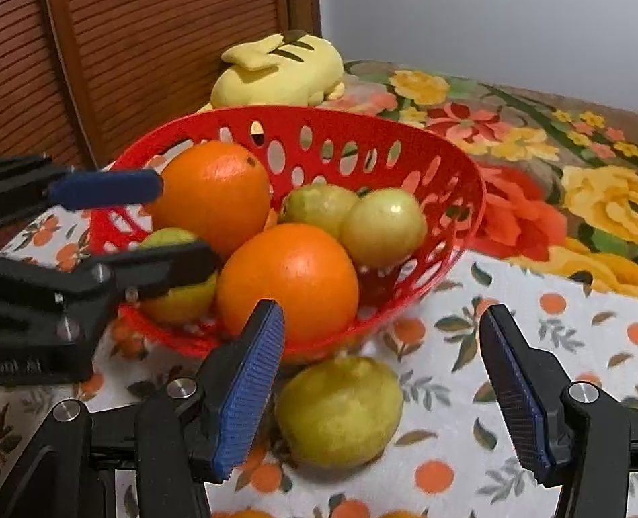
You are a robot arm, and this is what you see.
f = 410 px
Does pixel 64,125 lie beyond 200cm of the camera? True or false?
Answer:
False.
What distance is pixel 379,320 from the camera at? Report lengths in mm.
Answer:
164mm.
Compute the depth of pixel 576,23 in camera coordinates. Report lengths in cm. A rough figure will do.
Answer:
137cm.
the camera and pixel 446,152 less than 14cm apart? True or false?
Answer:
False.
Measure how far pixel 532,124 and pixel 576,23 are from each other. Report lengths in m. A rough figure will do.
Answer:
0.96m.
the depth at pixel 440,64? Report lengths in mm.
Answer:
1916mm.
